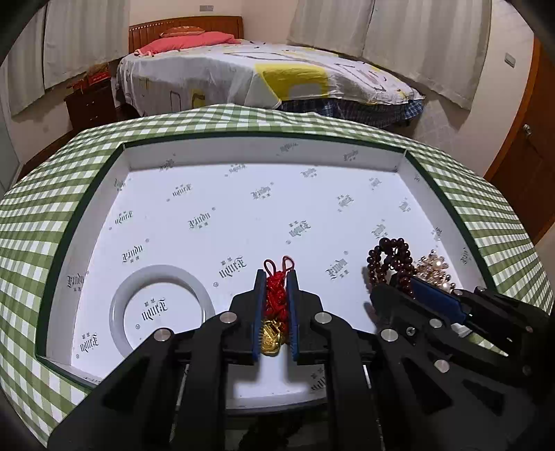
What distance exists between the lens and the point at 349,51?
1.196 meters

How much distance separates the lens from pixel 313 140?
20.6 cm

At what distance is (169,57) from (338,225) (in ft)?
2.766

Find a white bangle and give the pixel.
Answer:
[118, 305]

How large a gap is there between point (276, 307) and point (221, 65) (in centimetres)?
50.2

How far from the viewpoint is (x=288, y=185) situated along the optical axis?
0.643 ft

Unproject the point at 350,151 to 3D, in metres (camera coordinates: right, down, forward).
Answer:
(0.081, -0.081, 0.218)

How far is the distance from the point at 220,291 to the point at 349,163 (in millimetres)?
193

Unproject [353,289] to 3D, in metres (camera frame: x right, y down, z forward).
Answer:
(0.052, 0.045, 0.135)

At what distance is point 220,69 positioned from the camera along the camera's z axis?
38.2cm

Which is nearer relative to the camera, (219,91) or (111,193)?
(111,193)

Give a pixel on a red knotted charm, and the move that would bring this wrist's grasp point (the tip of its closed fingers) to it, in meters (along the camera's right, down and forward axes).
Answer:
(276,295), offset (0.000, 0.005, -0.014)

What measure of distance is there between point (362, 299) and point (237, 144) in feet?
0.573

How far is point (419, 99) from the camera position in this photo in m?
1.017

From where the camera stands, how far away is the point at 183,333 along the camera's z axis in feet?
0.232

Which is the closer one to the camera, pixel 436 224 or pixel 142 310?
pixel 142 310

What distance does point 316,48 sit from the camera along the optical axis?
1365 millimetres

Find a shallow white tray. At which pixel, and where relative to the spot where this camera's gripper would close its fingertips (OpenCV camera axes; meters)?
(406, 163), offset (0.160, -0.110, 0.092)

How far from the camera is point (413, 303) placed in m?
0.092

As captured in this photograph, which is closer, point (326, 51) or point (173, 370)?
point (173, 370)
